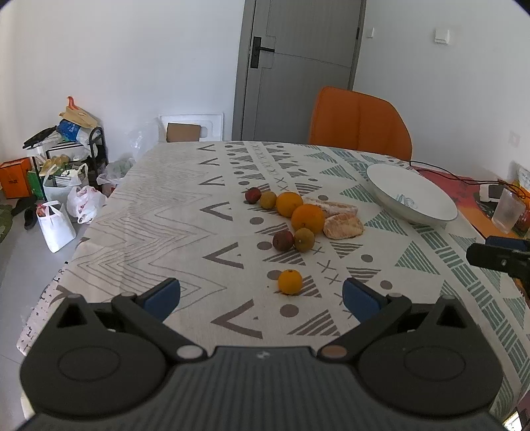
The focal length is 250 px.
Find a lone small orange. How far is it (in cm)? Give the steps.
Position in the image: (290, 281)
Edge pixels: (290, 269), (290, 295)
Apparent size = 295 - 269 = 26 px
Real size ~ 2.6 cm
Depth = focal length * real size / apparent size = 250 * 2.6 / 26 = 25.0 cm
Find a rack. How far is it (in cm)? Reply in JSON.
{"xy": [94, 149], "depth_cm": 138.8}
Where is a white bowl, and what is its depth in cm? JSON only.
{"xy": [411, 199], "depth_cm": 44.3}
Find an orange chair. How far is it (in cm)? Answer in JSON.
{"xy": [359, 123], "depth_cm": 87.4}
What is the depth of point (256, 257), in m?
0.28
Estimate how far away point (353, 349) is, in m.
0.06
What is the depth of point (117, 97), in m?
1.38
